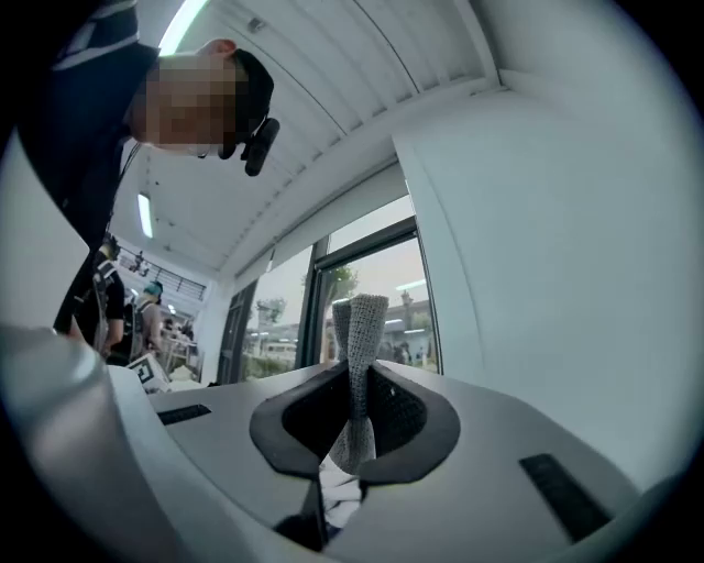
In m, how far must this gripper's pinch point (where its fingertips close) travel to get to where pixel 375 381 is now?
0.023

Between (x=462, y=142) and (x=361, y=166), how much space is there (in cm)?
88.1

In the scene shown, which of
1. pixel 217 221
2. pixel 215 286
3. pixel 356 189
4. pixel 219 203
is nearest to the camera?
pixel 356 189

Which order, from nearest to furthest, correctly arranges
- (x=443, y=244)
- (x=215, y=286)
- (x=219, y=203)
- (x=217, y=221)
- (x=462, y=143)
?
1. (x=443, y=244)
2. (x=462, y=143)
3. (x=219, y=203)
4. (x=217, y=221)
5. (x=215, y=286)

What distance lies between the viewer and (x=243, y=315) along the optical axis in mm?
2122

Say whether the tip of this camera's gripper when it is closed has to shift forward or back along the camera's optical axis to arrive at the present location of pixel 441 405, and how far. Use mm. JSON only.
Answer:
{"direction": "back", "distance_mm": 49}

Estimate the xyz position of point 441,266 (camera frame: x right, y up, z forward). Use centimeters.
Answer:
(23.3, 4.2, 43.9)

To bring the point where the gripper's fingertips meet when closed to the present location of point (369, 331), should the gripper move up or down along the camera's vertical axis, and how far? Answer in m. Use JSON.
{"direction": "up", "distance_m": 0.025}

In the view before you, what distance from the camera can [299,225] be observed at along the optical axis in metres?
1.757

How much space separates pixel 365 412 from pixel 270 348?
1802 mm

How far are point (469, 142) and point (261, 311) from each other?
2.380 meters

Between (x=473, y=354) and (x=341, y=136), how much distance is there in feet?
5.873

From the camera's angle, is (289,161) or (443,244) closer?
(443,244)

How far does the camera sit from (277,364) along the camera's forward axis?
137.7 cm

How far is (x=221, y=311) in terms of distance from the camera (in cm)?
270.7

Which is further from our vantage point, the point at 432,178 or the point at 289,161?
the point at 289,161

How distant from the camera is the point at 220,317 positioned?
2663 millimetres

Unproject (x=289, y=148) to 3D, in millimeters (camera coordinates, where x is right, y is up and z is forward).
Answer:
(-690, 1326, 1330)

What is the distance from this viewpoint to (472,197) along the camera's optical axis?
0.450 metres

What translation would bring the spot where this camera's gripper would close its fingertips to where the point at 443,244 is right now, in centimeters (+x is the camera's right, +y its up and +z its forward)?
(26.0, 16.3, 35.2)

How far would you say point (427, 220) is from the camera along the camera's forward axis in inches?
20.57

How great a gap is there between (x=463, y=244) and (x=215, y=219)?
3.157 m

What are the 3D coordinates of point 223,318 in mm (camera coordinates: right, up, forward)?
(-2617, -717, 2661)

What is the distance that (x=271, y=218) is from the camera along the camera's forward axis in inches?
71.40

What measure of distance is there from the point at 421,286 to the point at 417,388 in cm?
75.2

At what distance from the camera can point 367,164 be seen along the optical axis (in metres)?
1.208

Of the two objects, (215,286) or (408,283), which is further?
(215,286)
